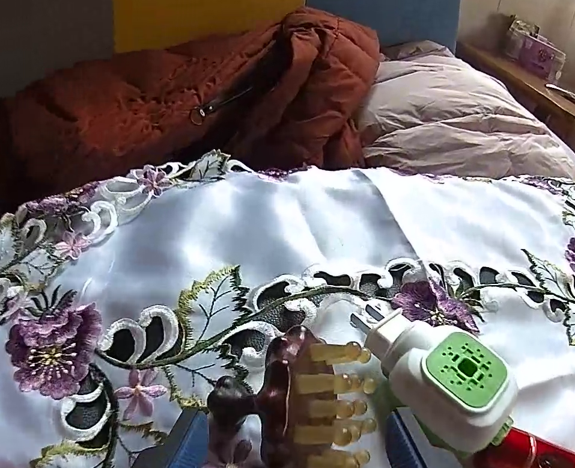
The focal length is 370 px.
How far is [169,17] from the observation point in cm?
61.1

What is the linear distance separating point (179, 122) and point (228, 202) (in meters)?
0.229

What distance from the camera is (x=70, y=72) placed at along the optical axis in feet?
1.722

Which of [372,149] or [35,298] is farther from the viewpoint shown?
[372,149]

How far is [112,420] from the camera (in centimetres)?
14.7

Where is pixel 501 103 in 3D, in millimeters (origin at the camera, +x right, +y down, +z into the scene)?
(318, -218, 476)

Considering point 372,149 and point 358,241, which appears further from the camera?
point 372,149

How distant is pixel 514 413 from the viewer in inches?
6.32

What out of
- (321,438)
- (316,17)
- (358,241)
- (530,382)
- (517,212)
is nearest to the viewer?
(321,438)

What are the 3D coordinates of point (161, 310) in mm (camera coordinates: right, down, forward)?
(-69, 40, 191)

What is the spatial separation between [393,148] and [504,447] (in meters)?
0.392

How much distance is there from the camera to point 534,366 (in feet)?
0.612

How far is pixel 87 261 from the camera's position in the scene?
0.218 metres

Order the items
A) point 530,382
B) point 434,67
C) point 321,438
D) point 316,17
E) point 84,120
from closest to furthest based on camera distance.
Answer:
point 321,438 → point 530,382 → point 84,120 → point 316,17 → point 434,67

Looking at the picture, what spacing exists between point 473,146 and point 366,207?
0.261m

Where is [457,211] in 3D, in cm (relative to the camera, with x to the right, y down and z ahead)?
(14.3, -2.4, 29.1)

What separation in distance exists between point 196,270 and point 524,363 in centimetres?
21.2

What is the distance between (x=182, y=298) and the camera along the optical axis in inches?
7.81

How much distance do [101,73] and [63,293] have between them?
1.620 ft

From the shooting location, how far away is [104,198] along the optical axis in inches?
9.96

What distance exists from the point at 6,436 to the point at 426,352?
0.693ft

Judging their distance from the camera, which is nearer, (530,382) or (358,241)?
(530,382)

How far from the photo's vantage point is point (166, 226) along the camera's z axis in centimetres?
24.3
